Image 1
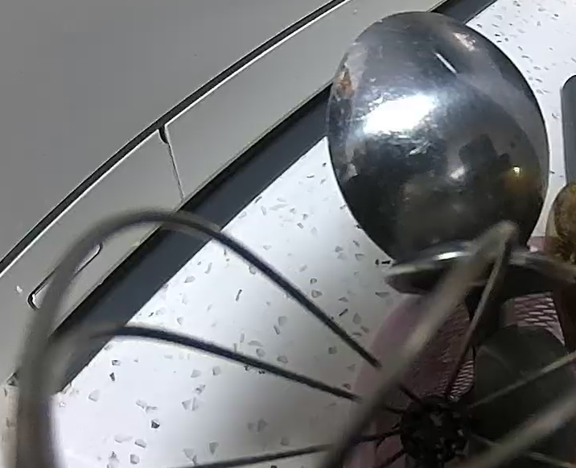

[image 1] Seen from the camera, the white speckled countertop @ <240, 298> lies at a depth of 9 in.
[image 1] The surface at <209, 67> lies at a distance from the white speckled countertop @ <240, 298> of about 3 in.
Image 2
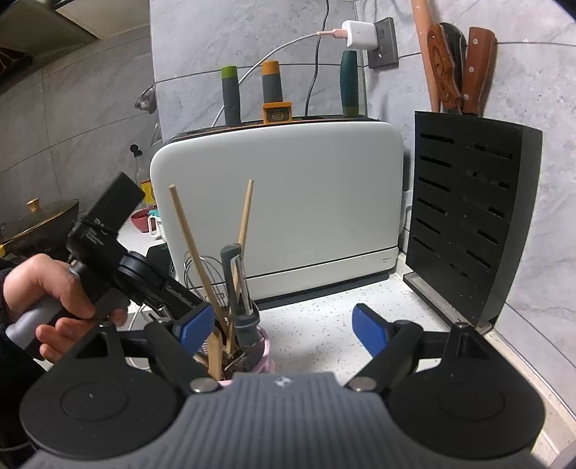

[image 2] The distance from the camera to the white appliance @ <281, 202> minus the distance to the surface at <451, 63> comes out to 6 in.
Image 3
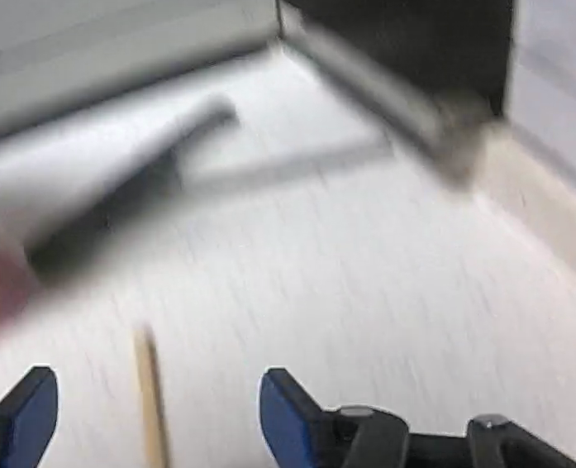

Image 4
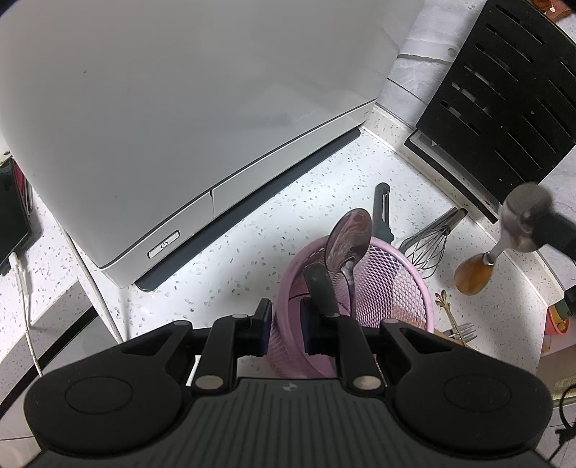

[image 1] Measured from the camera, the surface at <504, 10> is 13 in away.
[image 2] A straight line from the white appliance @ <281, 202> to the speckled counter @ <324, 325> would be 8 in long.
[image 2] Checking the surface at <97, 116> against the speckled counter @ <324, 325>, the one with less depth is the speckled counter @ <324, 325>.
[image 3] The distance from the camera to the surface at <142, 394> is 10 in.
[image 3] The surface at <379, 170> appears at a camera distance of 15 in.
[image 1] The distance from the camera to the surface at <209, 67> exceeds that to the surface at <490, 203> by 3 in.
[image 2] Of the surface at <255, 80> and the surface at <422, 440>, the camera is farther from the surface at <255, 80>.
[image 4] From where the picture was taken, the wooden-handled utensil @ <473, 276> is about 9 in away.
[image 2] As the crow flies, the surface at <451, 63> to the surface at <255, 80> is 13 in.
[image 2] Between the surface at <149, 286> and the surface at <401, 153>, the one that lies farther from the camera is the surface at <401, 153>.
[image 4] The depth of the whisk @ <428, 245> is 11 in.
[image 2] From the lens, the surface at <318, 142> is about 13 in away.
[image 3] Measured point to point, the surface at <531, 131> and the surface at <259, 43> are 10 in apart.
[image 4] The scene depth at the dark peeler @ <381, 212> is 11 in.
